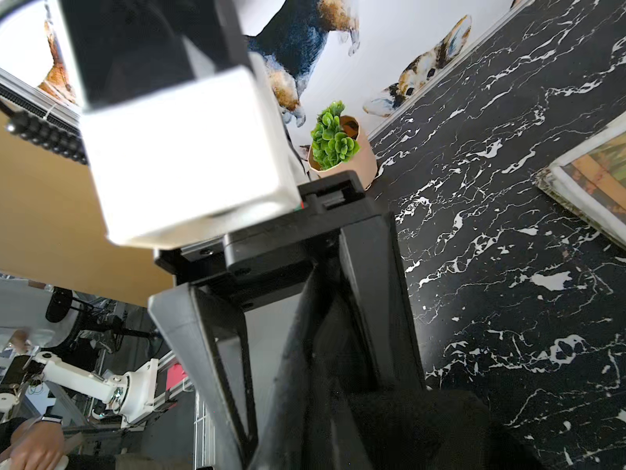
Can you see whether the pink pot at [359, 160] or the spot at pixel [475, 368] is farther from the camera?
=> pink pot at [359, 160]
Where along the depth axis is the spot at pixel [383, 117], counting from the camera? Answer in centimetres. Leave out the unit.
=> 71.0
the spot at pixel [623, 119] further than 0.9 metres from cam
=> No
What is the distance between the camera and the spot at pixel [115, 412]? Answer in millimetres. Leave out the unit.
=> 812
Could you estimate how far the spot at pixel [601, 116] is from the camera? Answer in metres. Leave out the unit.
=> 0.395
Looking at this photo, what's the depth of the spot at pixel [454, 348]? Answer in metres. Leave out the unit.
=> 0.397
